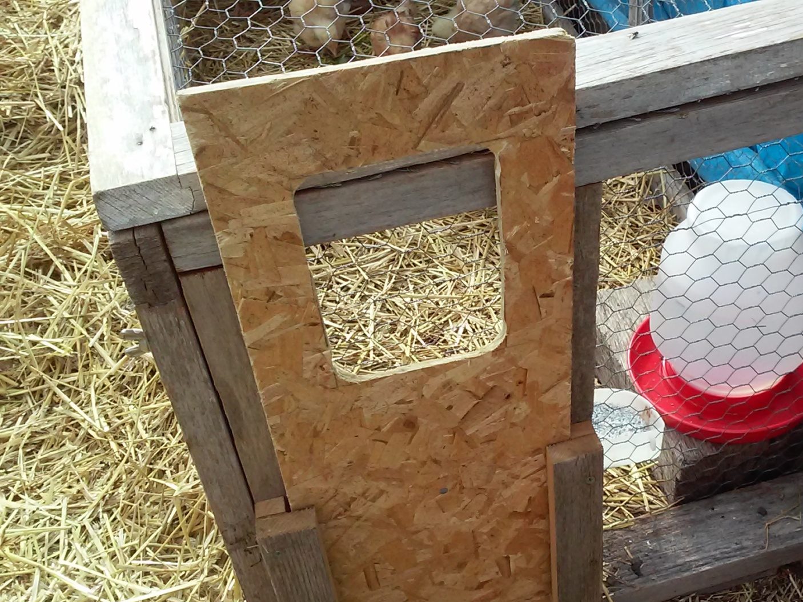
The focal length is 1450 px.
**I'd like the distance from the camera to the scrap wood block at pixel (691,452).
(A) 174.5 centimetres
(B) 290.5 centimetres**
A

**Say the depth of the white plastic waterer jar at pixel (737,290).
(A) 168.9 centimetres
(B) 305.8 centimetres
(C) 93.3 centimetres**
A

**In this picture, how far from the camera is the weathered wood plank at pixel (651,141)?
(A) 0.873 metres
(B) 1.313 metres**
B

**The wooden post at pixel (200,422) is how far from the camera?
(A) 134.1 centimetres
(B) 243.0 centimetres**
A

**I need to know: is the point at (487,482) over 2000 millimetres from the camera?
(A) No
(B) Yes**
A

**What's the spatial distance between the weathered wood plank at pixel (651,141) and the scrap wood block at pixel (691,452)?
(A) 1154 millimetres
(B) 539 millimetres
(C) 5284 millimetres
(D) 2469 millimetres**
B

